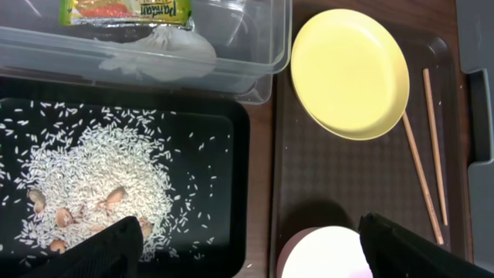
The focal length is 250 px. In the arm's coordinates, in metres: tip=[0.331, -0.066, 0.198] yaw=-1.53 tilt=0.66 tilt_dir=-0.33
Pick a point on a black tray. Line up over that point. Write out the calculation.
Black tray: at (214, 118)
Going straight down, the gripper lands at: (200, 194)
Gap right in the image ≈ 0.015 m
Gap up in the image ≈ 0.090 m
Image right, in the arm's axes = (cos(yaw), sin(yaw)) = (cos(-1.53), sin(-1.53)) = (0.041, -0.999)
Image up, in the arm's axes = (-sin(yaw), cos(yaw)) = (0.999, 0.041)
Move = gap right * image right + gap up * image up = 0.015 * (0.041, -0.999) + 0.090 * (0.999, 0.041) = (0.091, -0.011) m
Target = tip + move = (0.331, -0.066) + (0.091, -0.011) = (0.422, -0.077) m
Distance to move = sqrt(0.091^2 + (-0.011)^2) = 0.092 m
Lined up before the move (within 0.02 m)? 0.092 >= 0.02, so no
